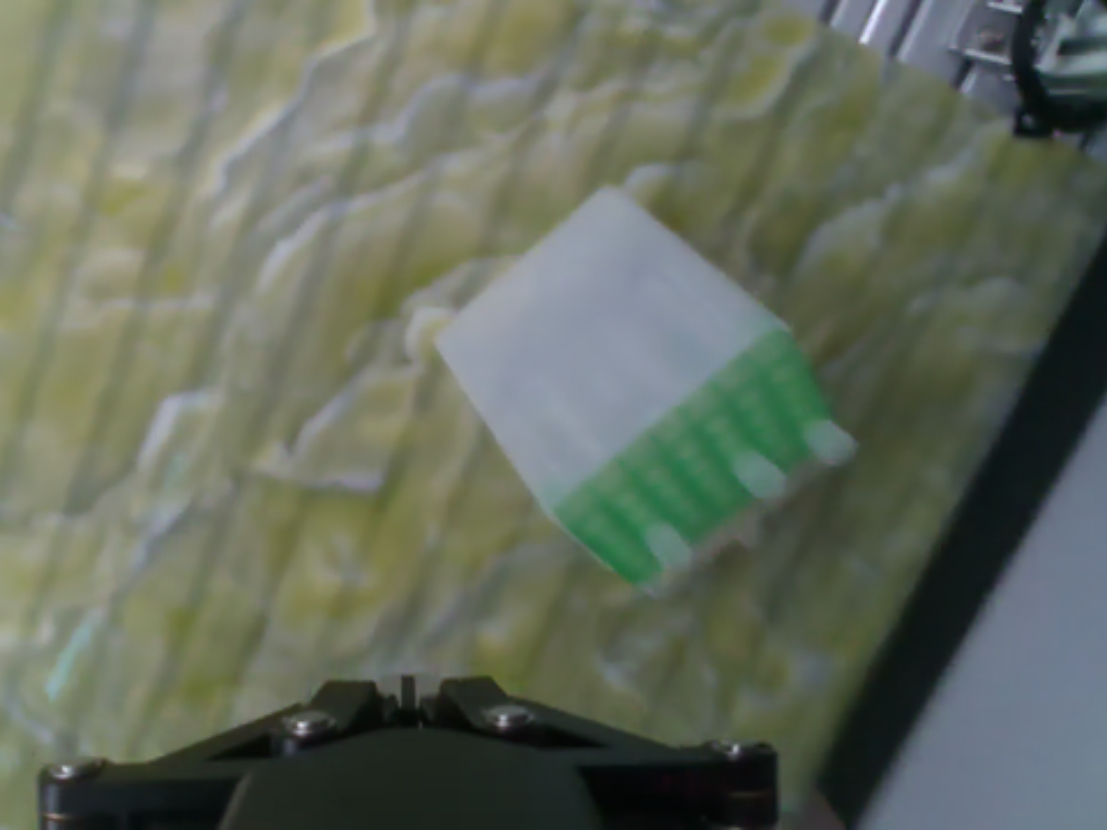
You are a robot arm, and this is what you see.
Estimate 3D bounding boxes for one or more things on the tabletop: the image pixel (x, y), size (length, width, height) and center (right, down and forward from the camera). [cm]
green and white box: [644, 400]; [15.2, 12.1, 15.0]; [3.5, -1.5, 51.2] cm

